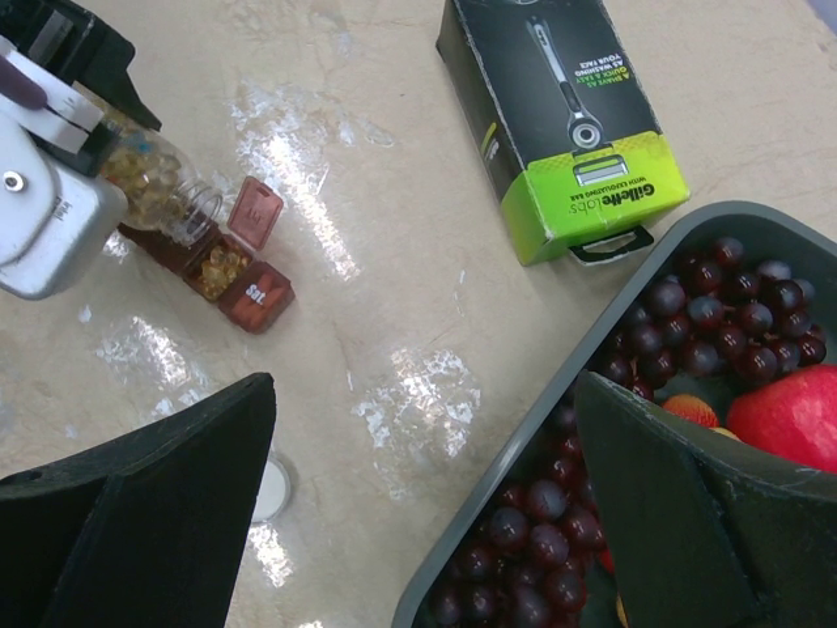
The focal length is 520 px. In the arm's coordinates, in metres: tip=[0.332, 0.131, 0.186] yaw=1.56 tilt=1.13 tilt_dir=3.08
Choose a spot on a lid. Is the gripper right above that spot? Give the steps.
Lid: at (256, 208)
Going straight down, the gripper lands at: (398, 420)
Offset right in the picture ~ -0.086 m
Offset up in the picture ~ 0.118 m
Picture right, in the arm's axes = (cos(yaw), sin(yaw)) = (cos(1.56), sin(1.56)) = (0.011, 1.000)
Picture up, in the arm's axes = (-sin(yaw), cos(yaw)) = (-1.000, 0.011)
Move = offset right * picture right + offset up * picture up = -0.086 * (0.011, 1.000) + 0.118 * (-1.000, 0.011) = (-0.119, -0.085) m
New position = tip + move = (0.332, 0.131) + (-0.119, -0.085) = (0.213, 0.046) m
Length of the move = sqrt((-0.119)**2 + (-0.085)**2) = 0.146 m
Lined up (within 0.02 m)? 0.146 >= 0.02, so no
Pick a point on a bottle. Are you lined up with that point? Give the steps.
Bottle: at (173, 203)
Going straight down, the gripper lands at: (398, 420)
Offset right in the picture ~ -0.128 m
Offset up in the picture ~ 0.113 m
Picture right, in the arm's axes = (cos(yaw), sin(yaw)) = (cos(1.56), sin(1.56)) = (0.011, 1.000)
Picture up, in the arm's axes = (-sin(yaw), cos(yaw)) = (-1.000, 0.011)
Move = offset right * picture right + offset up * picture up = -0.128 * (0.011, 1.000) + 0.113 * (-1.000, 0.011) = (-0.114, -0.127) m
New position = tip + move = (0.332, 0.131) + (-0.114, -0.127) = (0.218, 0.004) m
Length of the move = sqrt((-0.114)**2 + (-0.127)**2) = 0.171 m
Lined up (within 0.02 m)? 0.171 >= 0.02, so no
